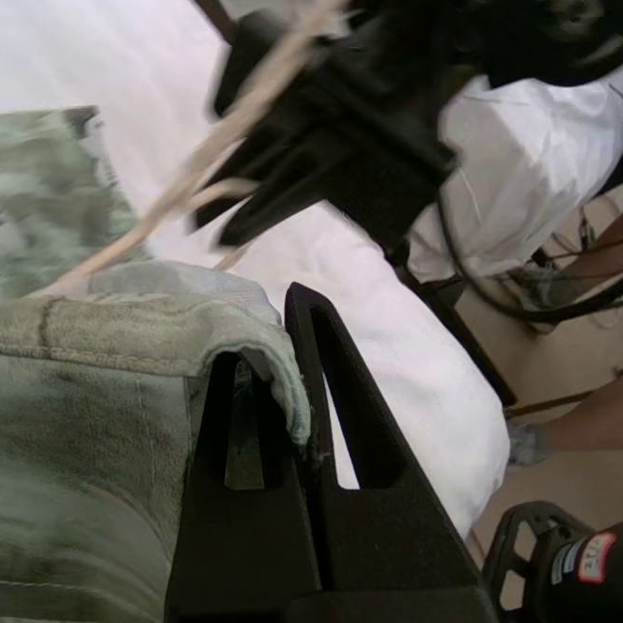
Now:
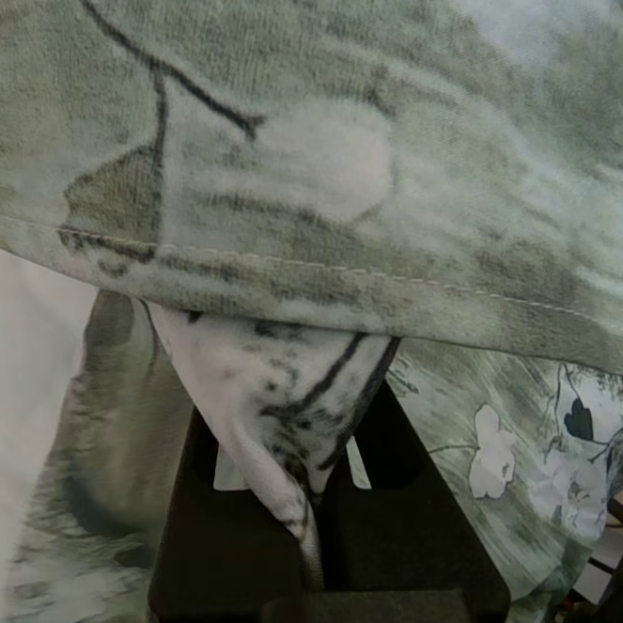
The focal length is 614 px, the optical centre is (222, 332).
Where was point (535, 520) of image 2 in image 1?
out of view
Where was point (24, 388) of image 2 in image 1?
out of view
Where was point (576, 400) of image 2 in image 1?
out of view
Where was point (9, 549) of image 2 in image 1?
out of view
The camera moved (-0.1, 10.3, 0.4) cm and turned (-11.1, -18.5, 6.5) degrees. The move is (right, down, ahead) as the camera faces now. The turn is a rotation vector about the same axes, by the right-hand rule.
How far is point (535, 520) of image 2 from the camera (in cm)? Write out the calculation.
Match in image 1: out of view, so can't triangulate
Depth ≈ 32.6 cm
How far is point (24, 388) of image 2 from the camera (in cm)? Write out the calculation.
Match in image 1: out of view, so can't triangulate
Depth ≈ 29.6 cm
